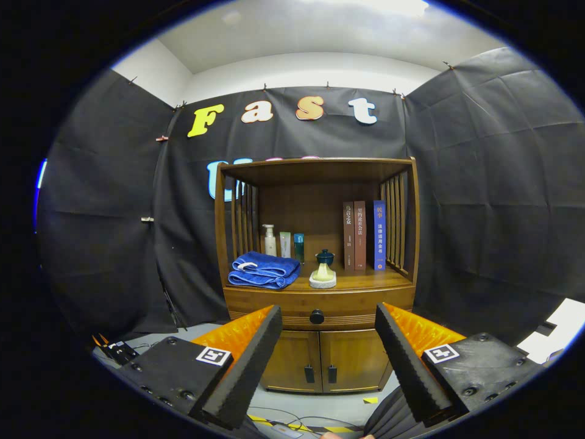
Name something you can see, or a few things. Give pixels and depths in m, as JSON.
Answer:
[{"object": "folded blue towel", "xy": [264, 270], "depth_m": 0.543}, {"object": "cabinet", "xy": [316, 347], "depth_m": 0.486}]

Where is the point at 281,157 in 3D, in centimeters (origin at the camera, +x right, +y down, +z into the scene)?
(-7.9, -44.9, 120.4)

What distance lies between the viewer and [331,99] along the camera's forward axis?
1.197m

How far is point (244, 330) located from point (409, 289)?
48.8 centimetres

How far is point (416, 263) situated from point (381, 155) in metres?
0.950

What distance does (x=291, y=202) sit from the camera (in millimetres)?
848

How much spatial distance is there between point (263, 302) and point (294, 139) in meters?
1.106

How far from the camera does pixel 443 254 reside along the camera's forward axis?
82.5 cm

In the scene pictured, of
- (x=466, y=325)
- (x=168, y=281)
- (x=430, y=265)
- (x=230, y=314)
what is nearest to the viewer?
(x=230, y=314)

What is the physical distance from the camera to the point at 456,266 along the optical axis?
0.724 m

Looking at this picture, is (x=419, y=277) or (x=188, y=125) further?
(x=188, y=125)

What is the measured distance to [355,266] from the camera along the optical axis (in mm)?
648

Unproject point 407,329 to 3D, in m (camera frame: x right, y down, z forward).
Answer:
(0.063, 0.073, 0.083)

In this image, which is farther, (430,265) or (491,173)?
(430,265)

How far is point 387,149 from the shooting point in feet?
3.674

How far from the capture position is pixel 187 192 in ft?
4.075

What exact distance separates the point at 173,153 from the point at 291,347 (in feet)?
5.160

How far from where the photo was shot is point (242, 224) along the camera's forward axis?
0.738m
